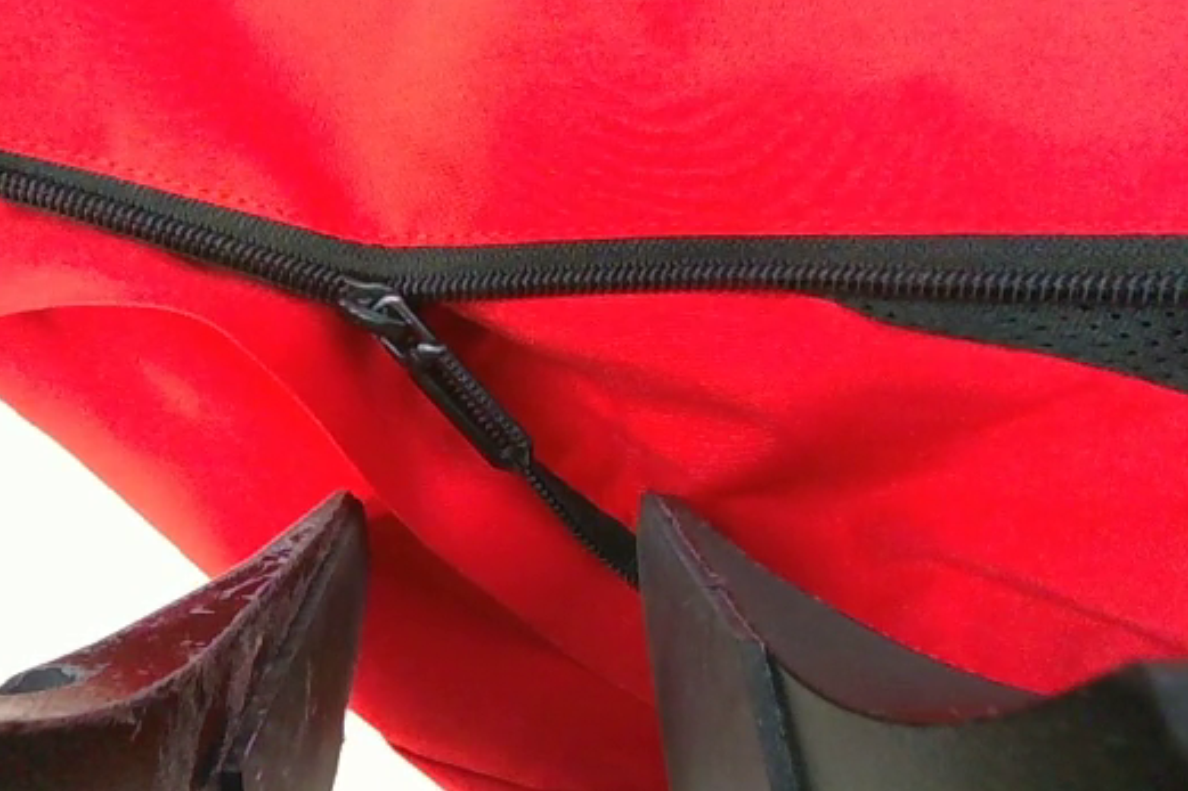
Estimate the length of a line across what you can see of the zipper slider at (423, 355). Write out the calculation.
Actual span ≈ 4.0 cm
Edges: (349, 278), (533, 468)
Span in pixels = √((533 - 349)² + (468 - 278)²) = 264 px
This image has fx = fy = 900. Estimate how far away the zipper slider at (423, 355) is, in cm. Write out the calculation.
Depth = focal length × actual span / span in pixels = 900 × 4.0 / 264 = 13.6 cm
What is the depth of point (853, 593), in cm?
12.8
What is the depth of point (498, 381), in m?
0.14
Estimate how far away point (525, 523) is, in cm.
14.2
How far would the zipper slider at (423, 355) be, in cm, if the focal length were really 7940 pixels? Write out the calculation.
Depth = focal length × actual span / span in pixels = 7940 × 4.0 / 264 = 120.3 cm
